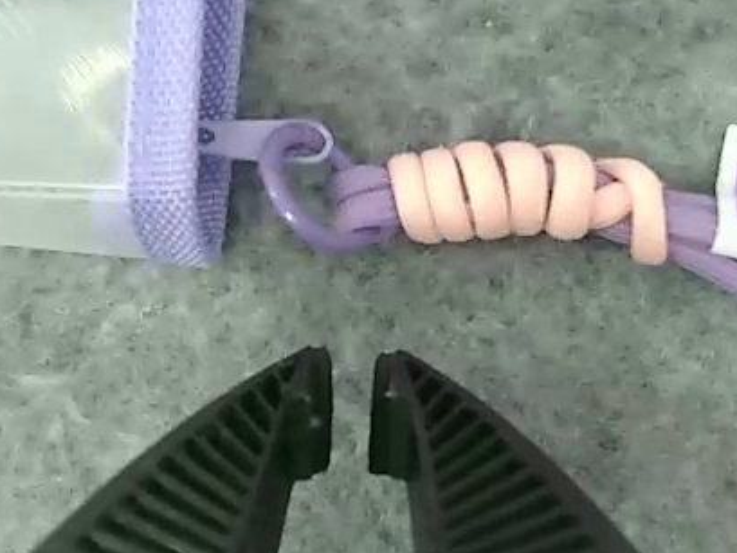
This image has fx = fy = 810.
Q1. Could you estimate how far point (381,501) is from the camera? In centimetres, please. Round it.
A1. 14 centimeters.

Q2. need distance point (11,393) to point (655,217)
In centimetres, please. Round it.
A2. 11 centimeters.

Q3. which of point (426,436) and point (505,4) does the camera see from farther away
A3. Point (505,4).

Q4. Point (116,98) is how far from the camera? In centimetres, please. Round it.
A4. 15 centimeters.

